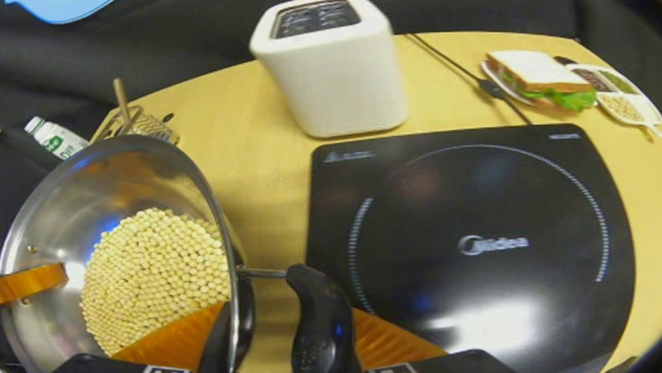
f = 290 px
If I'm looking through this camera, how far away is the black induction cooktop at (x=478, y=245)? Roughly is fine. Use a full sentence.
The camera is separated from the black induction cooktop at (x=478, y=245) by 18 centimetres.

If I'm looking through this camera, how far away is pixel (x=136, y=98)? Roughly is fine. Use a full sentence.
The camera is separated from pixel (x=136, y=98) by 63 centimetres.

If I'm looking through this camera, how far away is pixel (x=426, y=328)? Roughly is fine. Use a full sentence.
The camera is separated from pixel (x=426, y=328) by 15 centimetres.

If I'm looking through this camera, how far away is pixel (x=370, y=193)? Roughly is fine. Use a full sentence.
The camera is separated from pixel (x=370, y=193) by 23 centimetres.

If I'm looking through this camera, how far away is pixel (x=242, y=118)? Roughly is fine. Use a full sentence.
The camera is separated from pixel (x=242, y=118) by 39 centimetres.

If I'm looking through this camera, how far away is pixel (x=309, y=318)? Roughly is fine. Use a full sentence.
The camera is separated from pixel (x=309, y=318) by 10 centimetres.

